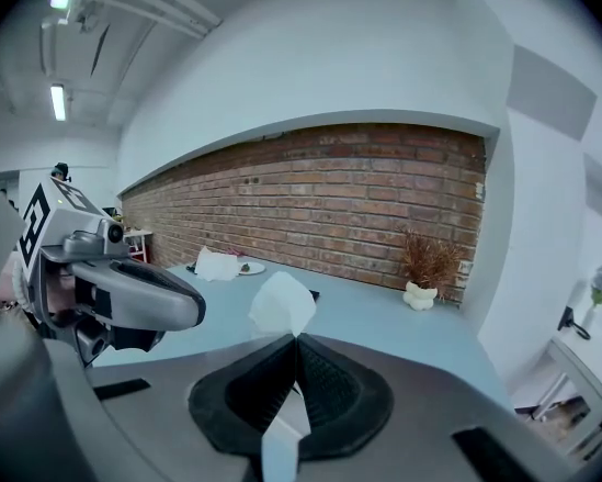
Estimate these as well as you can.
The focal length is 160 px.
Query: So how far away from us is the point at (166, 257) in this picture? (in cm) Format: JSON
Result: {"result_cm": 158.0}
Query: What's the z-distance of the point at (358, 332) from the camera? (in cm) Format: JSON
Result: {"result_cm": 37.4}
Query: Determine whether the point at (166, 280) is positioned farther from the camera than the point at (444, 180). Format: JSON
Result: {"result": false}
Query: Is the camera more than 80 centimeters away from the point at (367, 303)? Format: JSON
Result: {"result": false}
Query: Distance from camera: which is greater, the point at (296, 235) or the point at (213, 189)? Format: JSON
Result: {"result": "point at (213, 189)"}
Query: How far does the point at (296, 235) sit from the point at (444, 180)? (in cm) Format: JSON
Result: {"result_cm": 68.7}
